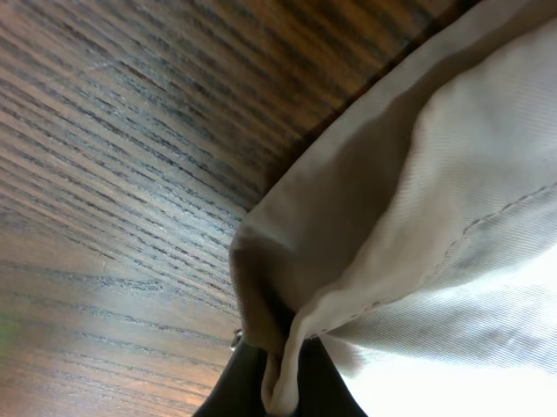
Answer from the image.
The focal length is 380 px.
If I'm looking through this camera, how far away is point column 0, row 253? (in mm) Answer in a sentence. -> In this image, the depth of point column 0, row 253 is roughly 86 mm.
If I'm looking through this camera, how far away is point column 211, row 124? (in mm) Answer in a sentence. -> In this image, the depth of point column 211, row 124 is roughly 61 mm.
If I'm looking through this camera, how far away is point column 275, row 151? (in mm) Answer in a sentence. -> In this image, the depth of point column 275, row 151 is roughly 63 mm.
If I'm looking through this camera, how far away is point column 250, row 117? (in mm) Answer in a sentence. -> In this image, the depth of point column 250, row 117 is roughly 60 mm.
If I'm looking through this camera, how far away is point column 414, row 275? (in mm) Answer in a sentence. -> In this image, the depth of point column 414, row 275 is roughly 77 mm.
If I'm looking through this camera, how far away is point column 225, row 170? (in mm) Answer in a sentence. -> In this image, the depth of point column 225, row 170 is roughly 66 mm.
